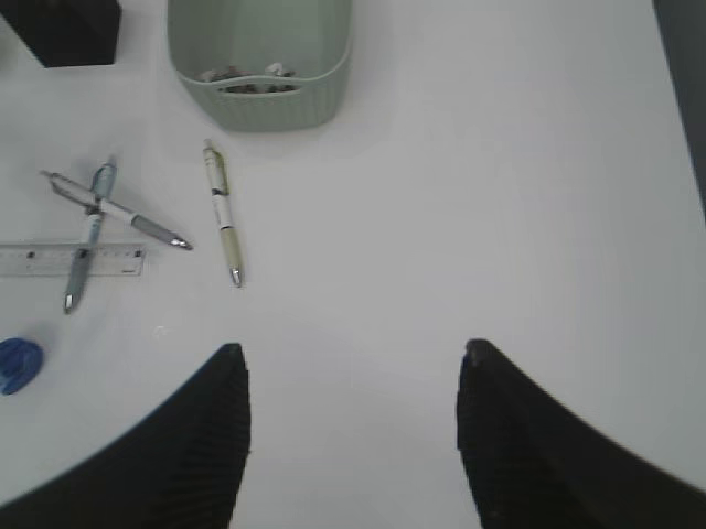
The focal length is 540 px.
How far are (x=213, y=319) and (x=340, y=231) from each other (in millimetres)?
133

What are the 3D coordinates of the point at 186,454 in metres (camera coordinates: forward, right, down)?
(0.080, -0.025, 0.031)

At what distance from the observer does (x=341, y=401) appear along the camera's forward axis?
0.44 m

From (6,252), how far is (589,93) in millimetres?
562

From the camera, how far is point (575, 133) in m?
0.52

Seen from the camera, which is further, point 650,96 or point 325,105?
point 650,96

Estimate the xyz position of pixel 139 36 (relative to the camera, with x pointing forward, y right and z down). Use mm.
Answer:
(566, -224, -214)

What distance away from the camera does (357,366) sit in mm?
448

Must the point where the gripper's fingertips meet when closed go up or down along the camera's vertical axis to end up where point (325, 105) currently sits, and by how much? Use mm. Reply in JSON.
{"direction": "up", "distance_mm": 149}

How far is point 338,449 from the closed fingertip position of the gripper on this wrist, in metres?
0.34

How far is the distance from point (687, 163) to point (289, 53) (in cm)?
39.5

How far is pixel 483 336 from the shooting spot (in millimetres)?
454

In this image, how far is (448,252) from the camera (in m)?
0.48

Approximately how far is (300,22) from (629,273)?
40.0 cm

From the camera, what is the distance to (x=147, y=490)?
68mm

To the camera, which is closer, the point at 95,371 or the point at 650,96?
the point at 95,371

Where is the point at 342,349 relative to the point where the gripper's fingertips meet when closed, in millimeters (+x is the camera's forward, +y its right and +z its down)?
(331, -10, 64)

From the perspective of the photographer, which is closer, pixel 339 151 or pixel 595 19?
pixel 339 151

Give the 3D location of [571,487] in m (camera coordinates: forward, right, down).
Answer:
(0.067, 0.027, 0.030)

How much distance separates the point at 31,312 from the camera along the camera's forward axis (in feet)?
1.54

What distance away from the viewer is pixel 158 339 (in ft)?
1.50

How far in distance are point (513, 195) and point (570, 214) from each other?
0.05 meters

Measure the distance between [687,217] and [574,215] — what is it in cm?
9.9

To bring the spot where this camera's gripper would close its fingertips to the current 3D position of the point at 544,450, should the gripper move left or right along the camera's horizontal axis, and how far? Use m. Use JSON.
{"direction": "right", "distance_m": 0.028}

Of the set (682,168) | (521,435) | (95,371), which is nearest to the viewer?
(521,435)

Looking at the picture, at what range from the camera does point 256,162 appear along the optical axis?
0.51 meters

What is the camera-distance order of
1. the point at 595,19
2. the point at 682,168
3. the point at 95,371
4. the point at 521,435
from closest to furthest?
the point at 521,435, the point at 95,371, the point at 682,168, the point at 595,19
